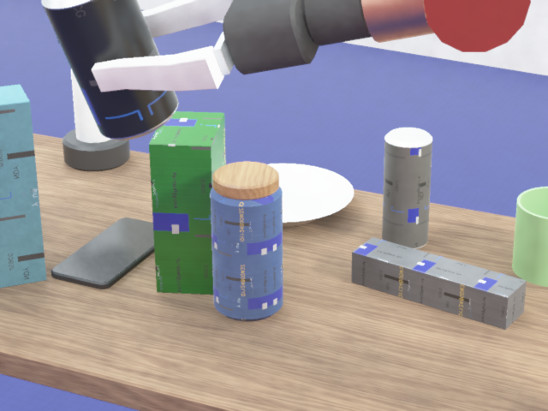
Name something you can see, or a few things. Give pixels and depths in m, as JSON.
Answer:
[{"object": "box", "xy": [185, 199], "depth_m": 1.334}, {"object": "can", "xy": [407, 187], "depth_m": 1.431}]

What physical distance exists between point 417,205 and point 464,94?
3.287 m

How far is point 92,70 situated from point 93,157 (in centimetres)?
74.5

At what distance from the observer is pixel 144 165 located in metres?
1.705

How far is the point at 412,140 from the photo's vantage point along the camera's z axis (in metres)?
1.417

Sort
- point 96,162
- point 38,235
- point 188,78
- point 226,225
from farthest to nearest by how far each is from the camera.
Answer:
point 96,162 → point 38,235 → point 226,225 → point 188,78

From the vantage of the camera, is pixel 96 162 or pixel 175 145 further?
pixel 96 162

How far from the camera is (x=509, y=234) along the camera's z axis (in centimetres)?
150.7

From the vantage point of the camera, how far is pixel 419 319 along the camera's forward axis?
1326mm

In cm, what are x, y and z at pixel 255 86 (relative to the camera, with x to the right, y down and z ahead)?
(-6.8, -44.3, 476.7)

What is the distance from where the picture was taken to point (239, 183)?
126.7cm

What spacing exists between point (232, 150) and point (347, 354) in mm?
2956

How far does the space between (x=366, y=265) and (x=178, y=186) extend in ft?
0.726

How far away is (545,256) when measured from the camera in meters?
1.375

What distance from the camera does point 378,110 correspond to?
4525mm

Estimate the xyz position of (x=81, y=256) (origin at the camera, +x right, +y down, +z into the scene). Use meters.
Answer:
(-0.216, 0.057, 1.446)

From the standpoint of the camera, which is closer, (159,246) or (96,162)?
(159,246)

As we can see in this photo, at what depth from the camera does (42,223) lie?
1546 mm
